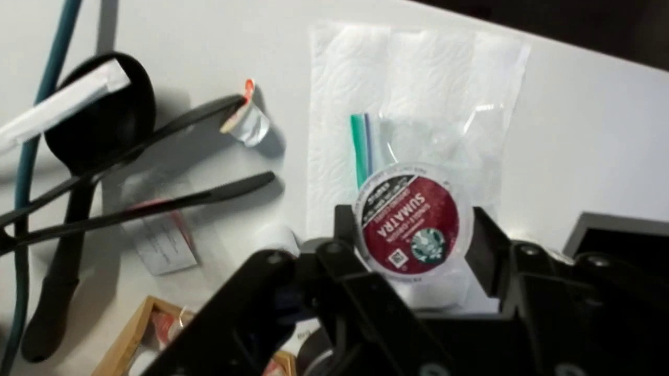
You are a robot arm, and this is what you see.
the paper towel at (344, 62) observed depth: 30.6 cm.
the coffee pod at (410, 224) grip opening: 4.7 cm.
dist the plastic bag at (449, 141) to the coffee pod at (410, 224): 22.3 cm.
